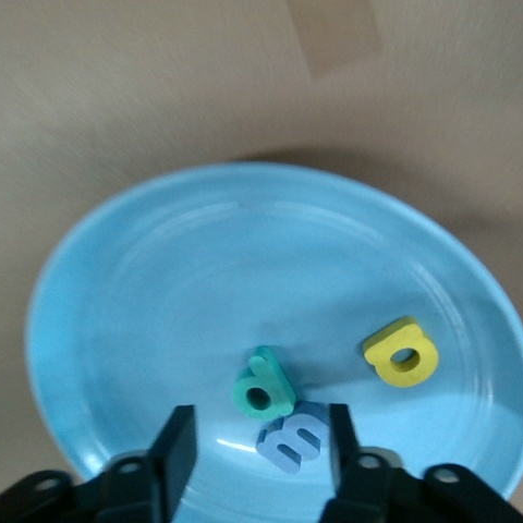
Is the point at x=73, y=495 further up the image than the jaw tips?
no
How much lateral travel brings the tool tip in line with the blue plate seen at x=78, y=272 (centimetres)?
left by 6.9
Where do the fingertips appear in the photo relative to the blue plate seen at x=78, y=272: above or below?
below
